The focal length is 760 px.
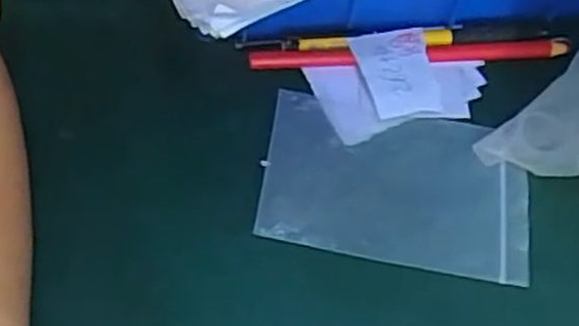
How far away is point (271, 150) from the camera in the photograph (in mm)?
365

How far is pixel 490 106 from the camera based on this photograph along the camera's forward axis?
0.383 meters

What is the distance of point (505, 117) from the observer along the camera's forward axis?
37.6 cm

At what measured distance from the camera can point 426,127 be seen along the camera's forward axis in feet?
1.243

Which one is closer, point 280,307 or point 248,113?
point 280,307

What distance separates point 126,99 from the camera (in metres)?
0.383

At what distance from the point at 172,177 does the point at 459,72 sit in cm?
15.6

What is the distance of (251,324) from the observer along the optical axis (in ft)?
1.102

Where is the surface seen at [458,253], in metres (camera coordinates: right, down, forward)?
(0.076, 0.041, 0.351)

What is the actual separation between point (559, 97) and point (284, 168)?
138 millimetres

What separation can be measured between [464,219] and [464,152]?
0.035m

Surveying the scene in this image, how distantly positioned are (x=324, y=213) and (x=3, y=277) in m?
0.145

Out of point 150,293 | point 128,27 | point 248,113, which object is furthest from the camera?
point 128,27

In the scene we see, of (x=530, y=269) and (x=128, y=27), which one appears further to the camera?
(x=128, y=27)

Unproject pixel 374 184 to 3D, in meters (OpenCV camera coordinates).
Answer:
(0.040, 0.010, 0.367)

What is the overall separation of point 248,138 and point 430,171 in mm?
89

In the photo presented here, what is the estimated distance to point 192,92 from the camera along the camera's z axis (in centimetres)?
38.7

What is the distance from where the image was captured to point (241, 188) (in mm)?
360

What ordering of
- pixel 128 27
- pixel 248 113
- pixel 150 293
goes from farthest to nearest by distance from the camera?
pixel 128 27, pixel 248 113, pixel 150 293

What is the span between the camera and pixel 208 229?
352 millimetres

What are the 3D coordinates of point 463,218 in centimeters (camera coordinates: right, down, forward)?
(8.1, 2.6, 36.0)

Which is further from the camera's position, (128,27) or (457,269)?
(128,27)

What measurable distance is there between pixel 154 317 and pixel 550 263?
0.179 m
